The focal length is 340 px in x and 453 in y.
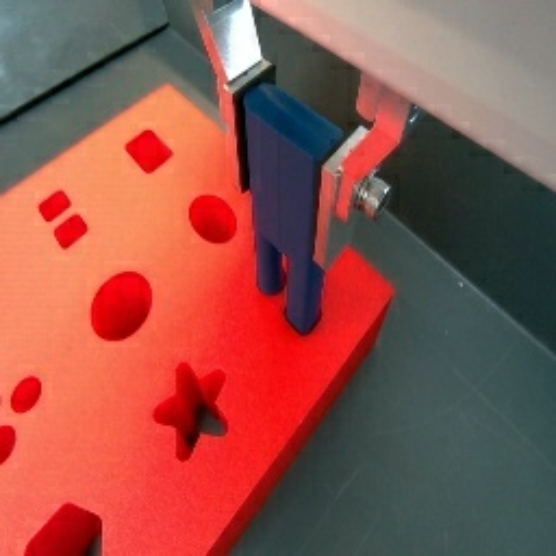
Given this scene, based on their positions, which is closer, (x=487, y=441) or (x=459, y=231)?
(x=487, y=441)

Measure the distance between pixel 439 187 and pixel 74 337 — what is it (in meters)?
0.247

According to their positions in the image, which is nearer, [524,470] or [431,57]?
[431,57]

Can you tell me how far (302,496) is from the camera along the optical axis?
19.1cm

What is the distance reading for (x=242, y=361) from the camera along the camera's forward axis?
175 millimetres

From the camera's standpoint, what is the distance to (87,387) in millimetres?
171

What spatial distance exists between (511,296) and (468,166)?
0.075m

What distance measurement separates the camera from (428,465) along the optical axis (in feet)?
0.643

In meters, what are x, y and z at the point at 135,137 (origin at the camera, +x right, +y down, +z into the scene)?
(-0.103, -0.080, 0.256)

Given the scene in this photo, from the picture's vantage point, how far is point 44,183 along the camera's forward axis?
237mm

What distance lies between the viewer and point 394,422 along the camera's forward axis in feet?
0.681

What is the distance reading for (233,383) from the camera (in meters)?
0.170

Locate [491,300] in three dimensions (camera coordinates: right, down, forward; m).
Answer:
(0.159, 0.012, 0.242)

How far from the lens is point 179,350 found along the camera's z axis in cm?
17.8

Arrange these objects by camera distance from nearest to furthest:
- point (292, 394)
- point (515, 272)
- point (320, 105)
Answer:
1. point (292, 394)
2. point (515, 272)
3. point (320, 105)

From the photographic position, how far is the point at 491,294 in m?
0.242

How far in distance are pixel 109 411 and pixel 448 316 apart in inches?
8.62

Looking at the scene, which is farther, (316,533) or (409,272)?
(409,272)

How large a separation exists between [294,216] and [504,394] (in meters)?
0.177

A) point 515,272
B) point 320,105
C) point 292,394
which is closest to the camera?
point 292,394

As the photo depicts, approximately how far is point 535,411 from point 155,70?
42.2 centimetres

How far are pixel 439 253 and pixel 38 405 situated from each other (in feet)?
0.889

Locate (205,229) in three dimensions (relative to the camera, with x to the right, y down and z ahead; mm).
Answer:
(-46, -26, 237)
